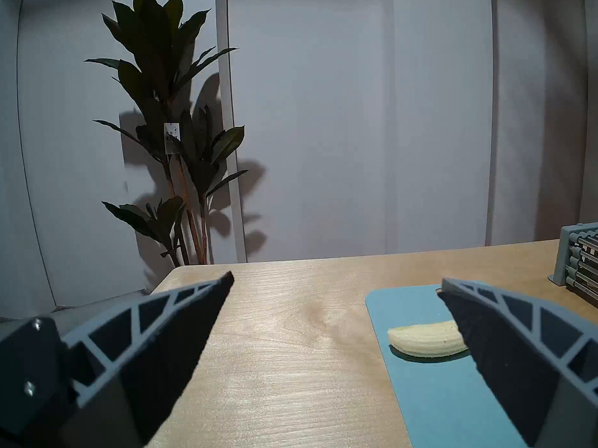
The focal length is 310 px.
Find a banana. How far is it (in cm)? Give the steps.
Pixel: (421, 340)
Endpoints: (424, 324), (429, 357)
Span in the image = √((429 - 424)² + (357 - 324)²) = 33 px
Physical span ≈ 3.3 cm
Depth = focal length · physical span / span in the image = 310 · 3.3 / 33 = 31.0 cm
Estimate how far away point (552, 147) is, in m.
1.765
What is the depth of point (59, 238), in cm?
161.1
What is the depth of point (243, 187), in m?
1.661
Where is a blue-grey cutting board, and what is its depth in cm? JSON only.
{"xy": [464, 437], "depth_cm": 22.0}
